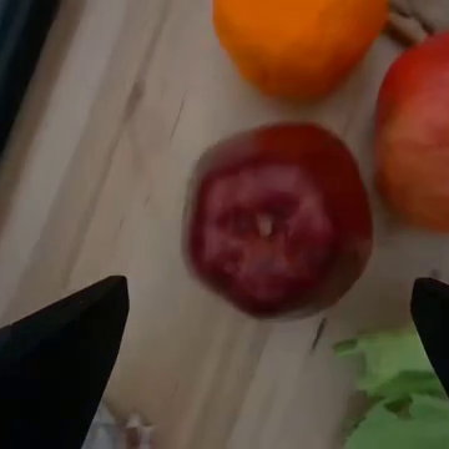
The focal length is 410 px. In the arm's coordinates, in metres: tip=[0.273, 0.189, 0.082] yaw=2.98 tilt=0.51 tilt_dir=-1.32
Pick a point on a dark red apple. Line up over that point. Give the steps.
Dark red apple: at (276, 218)
Where the gripper would land: (281, 297)
Offset right in the picture ≈ 0.000 m
Offset up in the picture ≈ 0.021 m
Picture right, in the arm's axes = (cos(yaw), sin(yaw)) = (cos(2.98), sin(2.98)) = (-0.987, 0.161)
Picture up, in the arm's axes = (-sin(yaw), cos(yaw)) = (-0.161, -0.987)
Move = offset right · picture right + offset up · picture up = 0.000 · (-0.987, 0.161) + 0.021 · (-0.161, -0.987) = (-0.003, -0.021) m
New position = tip + move = (0.273, 0.189) + (-0.003, -0.021) = (0.270, 0.168) m
Length of the move = √((-0.003)² + (-0.021)²) = 0.021 m
Lined up before moving (within 0.02 m)? 0.021 ≥ 0.02, so no
